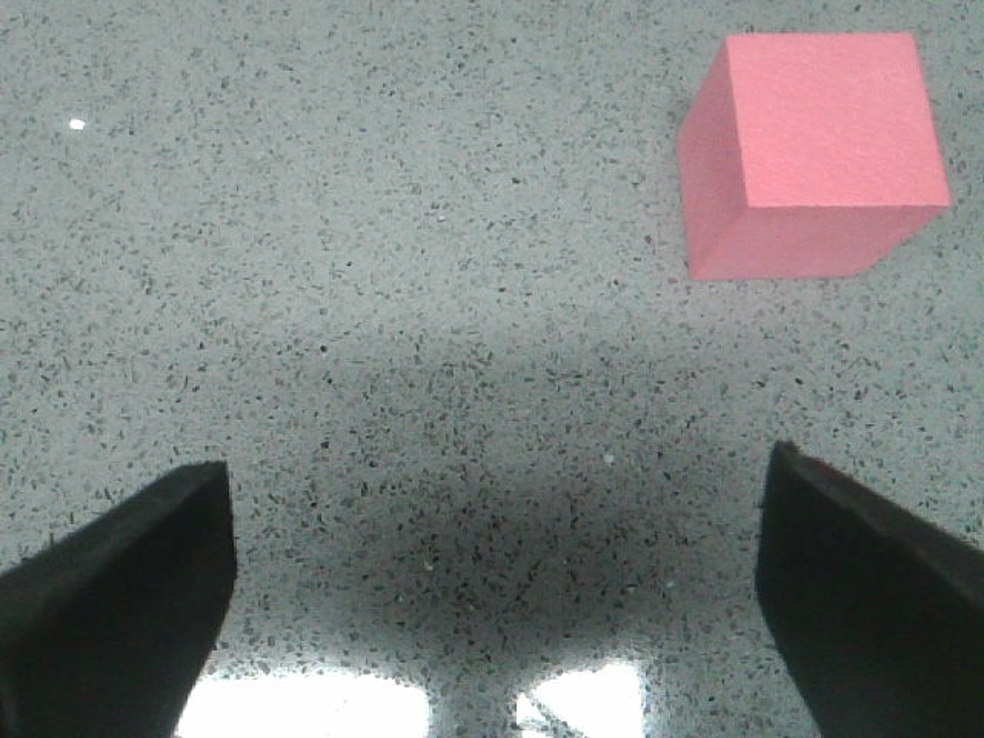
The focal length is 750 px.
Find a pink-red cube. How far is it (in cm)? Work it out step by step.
Pixel: (811, 165)
Edges: (680, 158), (938, 151)
Apparent span = √((938 − 680)² + (158 − 151)²) = 258 px
Physical span ≈ 8.1 cm
Distance = focal length × physical span / apparent span = 750 × 8.1 / 258 = 23.5 cm
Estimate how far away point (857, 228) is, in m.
0.231
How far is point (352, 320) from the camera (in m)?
0.262
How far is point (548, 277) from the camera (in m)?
0.268
